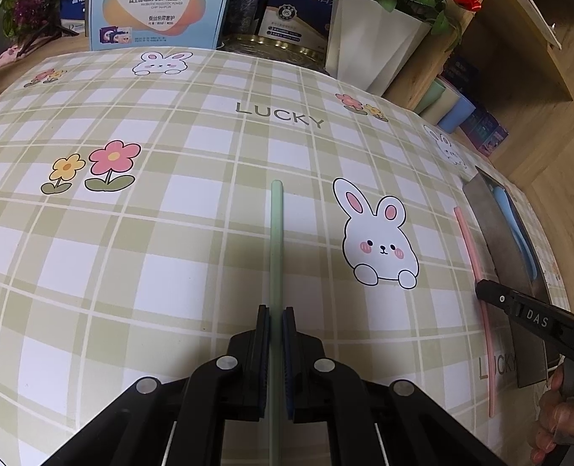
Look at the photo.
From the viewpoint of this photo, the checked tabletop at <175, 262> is 12.9 cm away.
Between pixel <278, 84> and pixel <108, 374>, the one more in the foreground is pixel <108, 374>.
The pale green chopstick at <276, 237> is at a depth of 15.7 cm.
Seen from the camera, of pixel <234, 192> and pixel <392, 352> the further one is pixel <234, 192>.
